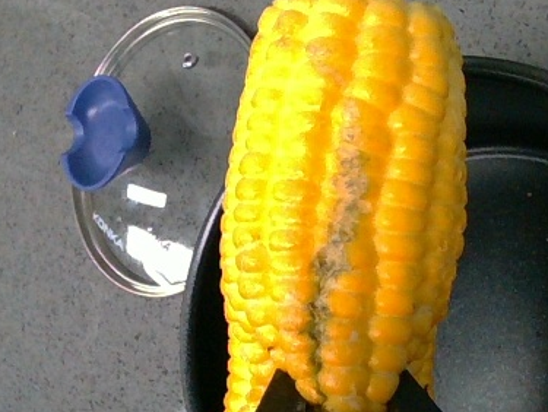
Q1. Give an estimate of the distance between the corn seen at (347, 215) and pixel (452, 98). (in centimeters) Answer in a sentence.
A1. The direct distance between the corn seen at (347, 215) and pixel (452, 98) works out to 2.6 cm.

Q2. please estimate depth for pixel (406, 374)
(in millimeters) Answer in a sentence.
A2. Pixel (406, 374) is at a depth of 88 mm.

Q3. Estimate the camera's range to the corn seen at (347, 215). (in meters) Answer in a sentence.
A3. The corn seen at (347, 215) appears at a camera distance of 0.086 m.

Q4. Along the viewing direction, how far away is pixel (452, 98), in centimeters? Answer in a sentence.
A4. The range from the camera to pixel (452, 98) is 9.3 cm.

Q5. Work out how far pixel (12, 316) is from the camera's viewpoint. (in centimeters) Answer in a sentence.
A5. Pixel (12, 316) appears at a camera distance of 44.2 cm.

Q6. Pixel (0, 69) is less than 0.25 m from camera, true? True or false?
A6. false

